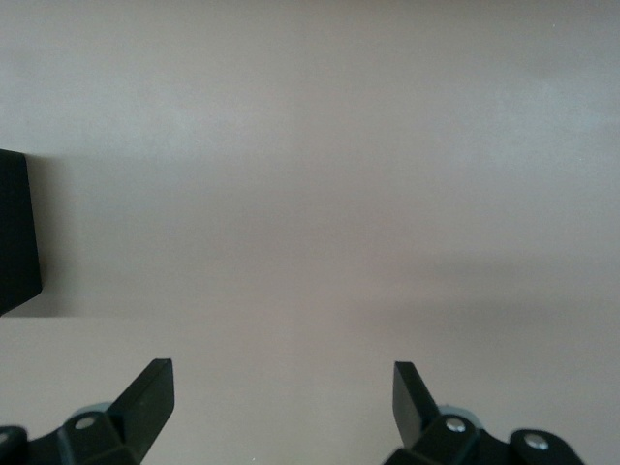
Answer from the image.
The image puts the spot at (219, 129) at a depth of 21.7 inches.
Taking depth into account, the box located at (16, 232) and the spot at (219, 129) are 12.9 inches apart.
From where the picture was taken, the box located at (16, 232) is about 21.0 inches away.
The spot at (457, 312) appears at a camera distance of 23.2 inches.
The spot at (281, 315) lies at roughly 23.4 inches from the camera.
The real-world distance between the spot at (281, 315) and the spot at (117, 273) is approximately 10.5 inches.
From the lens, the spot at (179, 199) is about 22.4 inches away.
